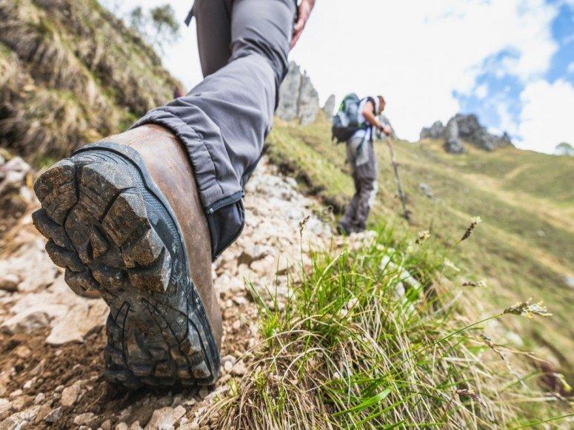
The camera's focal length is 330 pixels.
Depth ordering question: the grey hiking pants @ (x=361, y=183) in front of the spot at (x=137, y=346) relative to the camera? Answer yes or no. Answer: no
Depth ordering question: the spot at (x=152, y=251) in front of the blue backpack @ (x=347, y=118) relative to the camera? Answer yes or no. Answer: yes
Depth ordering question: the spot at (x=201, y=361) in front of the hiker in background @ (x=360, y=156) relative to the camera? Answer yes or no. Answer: yes
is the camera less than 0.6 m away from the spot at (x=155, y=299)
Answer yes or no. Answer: no
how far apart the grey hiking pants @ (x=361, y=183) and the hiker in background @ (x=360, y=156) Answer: About 31.8 cm.
